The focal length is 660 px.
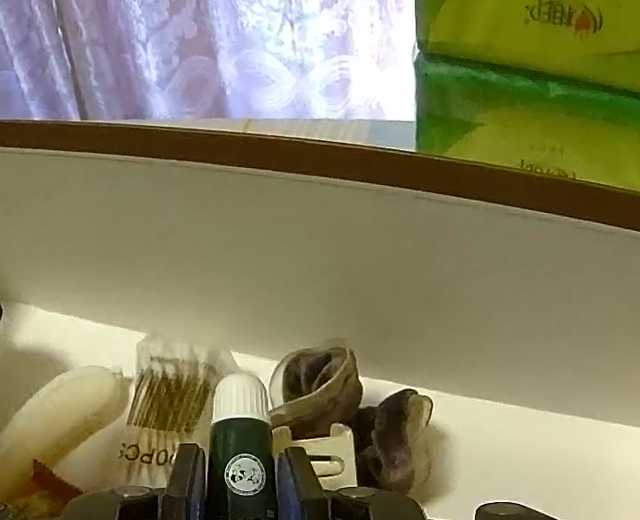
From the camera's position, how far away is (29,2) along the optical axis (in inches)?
46.18

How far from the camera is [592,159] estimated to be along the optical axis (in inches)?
11.92

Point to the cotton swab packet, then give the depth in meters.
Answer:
(166, 391), 0.249 meters

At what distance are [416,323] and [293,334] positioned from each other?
5.4 centimetres

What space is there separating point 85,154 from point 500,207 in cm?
14.3

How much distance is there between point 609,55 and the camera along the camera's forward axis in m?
0.267

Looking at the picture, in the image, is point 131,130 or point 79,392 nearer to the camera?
point 131,130

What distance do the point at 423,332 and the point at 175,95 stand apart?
1.222 meters

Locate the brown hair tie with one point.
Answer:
(319, 386)

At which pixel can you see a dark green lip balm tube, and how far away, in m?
[240,471], 0.125 m

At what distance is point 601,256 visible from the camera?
0.198m

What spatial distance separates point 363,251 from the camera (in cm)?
22.7

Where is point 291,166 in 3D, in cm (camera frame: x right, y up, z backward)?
(-0.9, 2.9, -21.0)

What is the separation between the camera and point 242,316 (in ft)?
0.891

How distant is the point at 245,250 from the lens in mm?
242

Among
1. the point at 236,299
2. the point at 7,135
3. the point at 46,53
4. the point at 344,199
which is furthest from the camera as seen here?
the point at 46,53

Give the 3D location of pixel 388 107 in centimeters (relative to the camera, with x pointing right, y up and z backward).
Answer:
(14.2, 30.9, -133.7)

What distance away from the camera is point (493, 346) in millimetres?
243

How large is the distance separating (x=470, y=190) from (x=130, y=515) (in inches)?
5.62

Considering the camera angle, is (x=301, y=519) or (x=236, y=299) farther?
(x=236, y=299)
